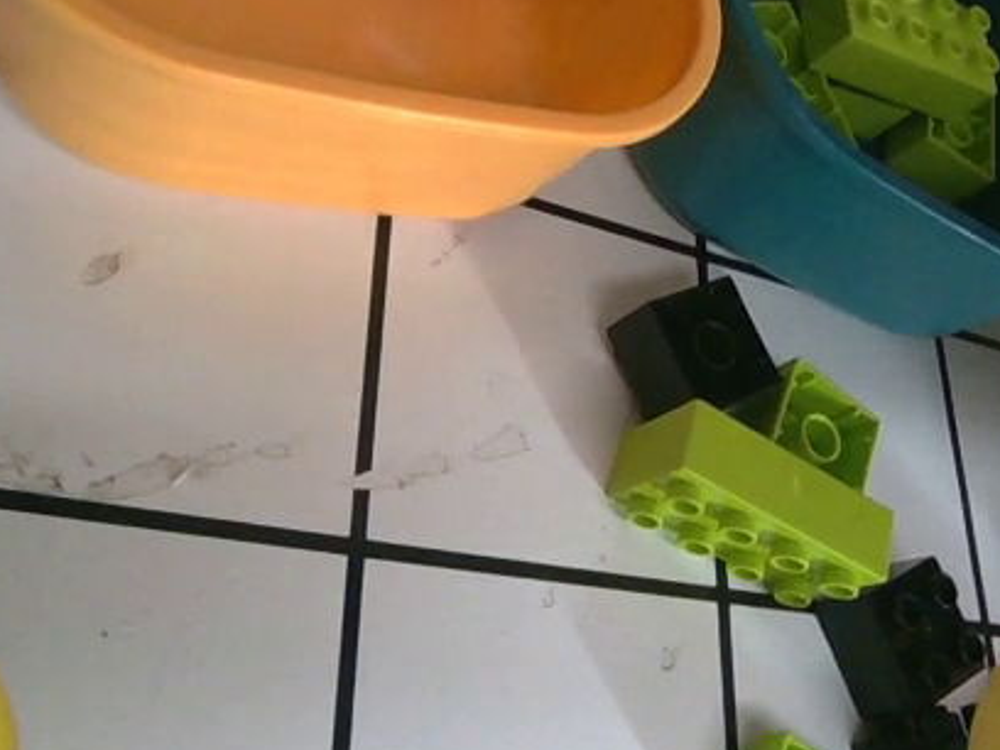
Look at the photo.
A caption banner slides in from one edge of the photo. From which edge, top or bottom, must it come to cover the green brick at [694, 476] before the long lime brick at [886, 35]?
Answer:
bottom
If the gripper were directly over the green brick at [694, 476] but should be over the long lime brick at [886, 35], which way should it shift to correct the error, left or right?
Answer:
right
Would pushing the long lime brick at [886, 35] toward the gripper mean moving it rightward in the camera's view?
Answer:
no
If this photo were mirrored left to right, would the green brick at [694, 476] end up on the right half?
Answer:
no
